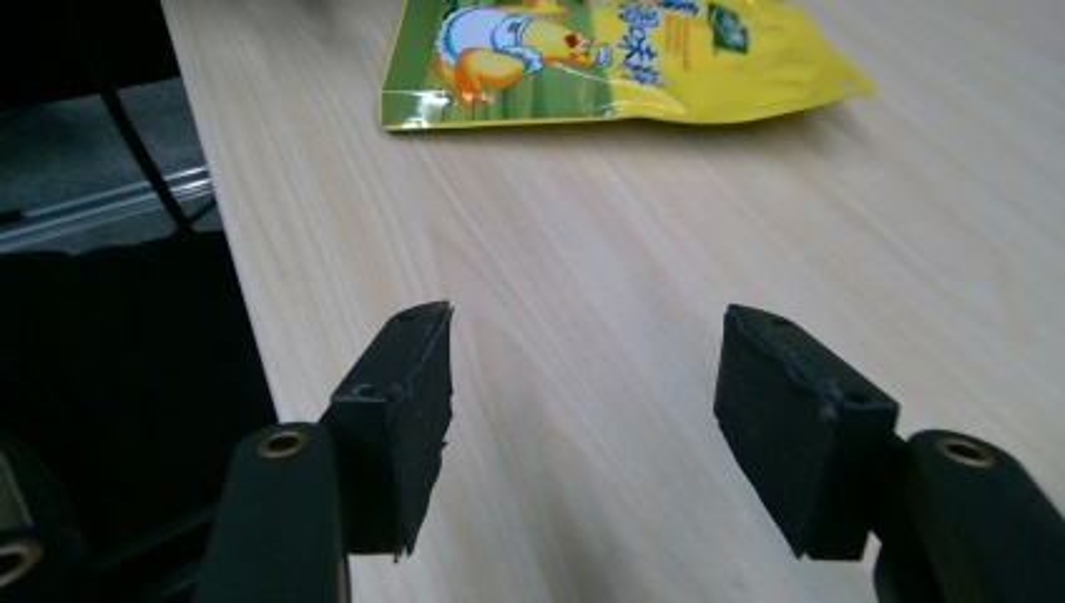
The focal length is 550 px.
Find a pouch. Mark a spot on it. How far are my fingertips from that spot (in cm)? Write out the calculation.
Where the fingertips would meet: at (574, 333), depth ~ 11.2 cm
Pouch: at (616, 64), depth ~ 23.6 cm
Forward = object depth - fingertip depth = 23.6 - 11.2 = 12.4 cm
Right of the fingertips ~ 2.8 cm
Down from the fingertips ~ -10.9 cm
Straight-line distance = sqrt(forward**2 + right**2 + down**2) = sqrt(12.4**2 + 2.8**2 + (-10.9)**2) = 16.7 cm
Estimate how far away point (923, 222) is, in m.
0.215
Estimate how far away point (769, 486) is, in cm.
8.4
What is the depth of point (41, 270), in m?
0.283
